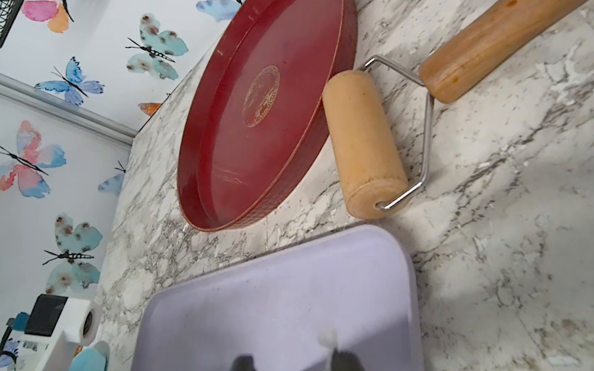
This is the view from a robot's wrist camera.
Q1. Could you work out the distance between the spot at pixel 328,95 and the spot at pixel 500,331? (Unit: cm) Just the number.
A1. 16.7

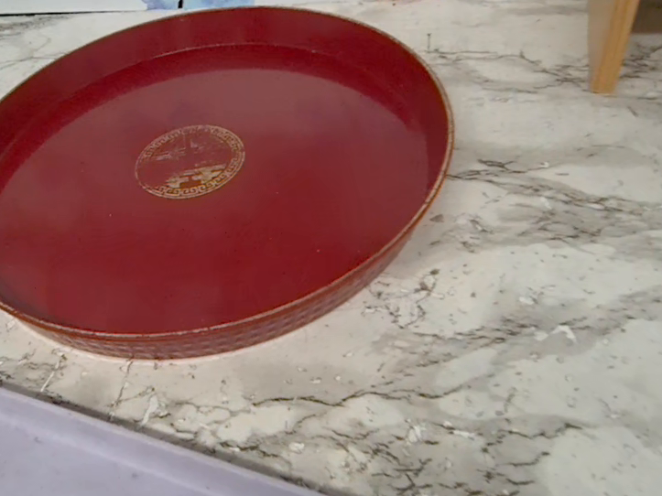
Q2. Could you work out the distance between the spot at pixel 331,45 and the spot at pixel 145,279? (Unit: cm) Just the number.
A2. 22.6

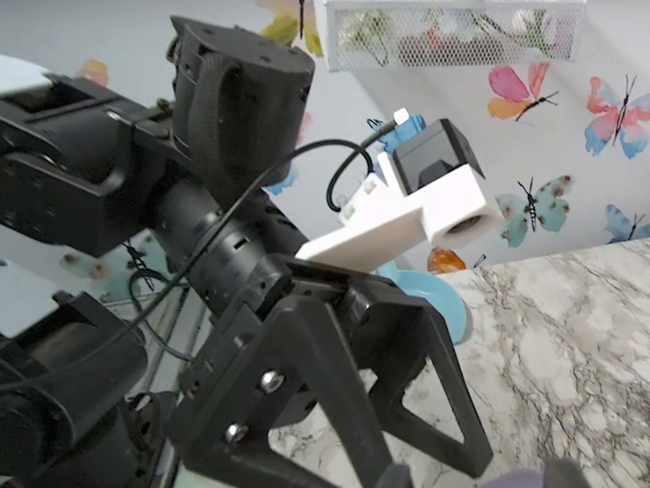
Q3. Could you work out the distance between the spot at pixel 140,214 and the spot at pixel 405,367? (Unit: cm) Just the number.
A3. 14.4

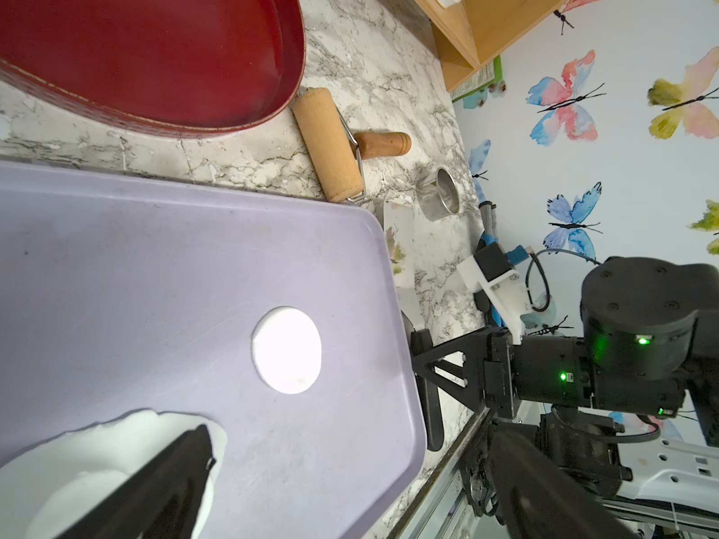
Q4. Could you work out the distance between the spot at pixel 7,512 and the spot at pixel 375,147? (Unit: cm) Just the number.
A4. 37.0

